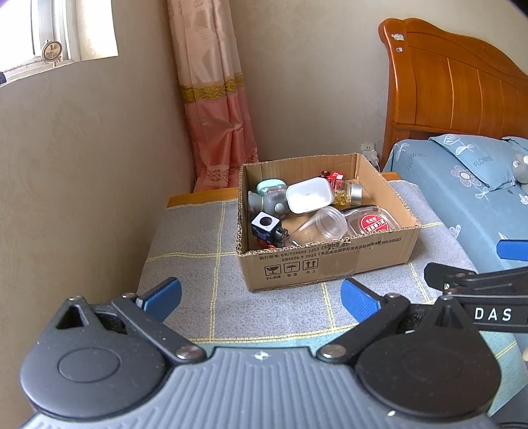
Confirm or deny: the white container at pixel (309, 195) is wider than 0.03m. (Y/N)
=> Y
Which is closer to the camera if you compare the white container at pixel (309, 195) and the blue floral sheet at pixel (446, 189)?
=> the white container
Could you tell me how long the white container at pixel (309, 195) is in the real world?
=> 0.068m
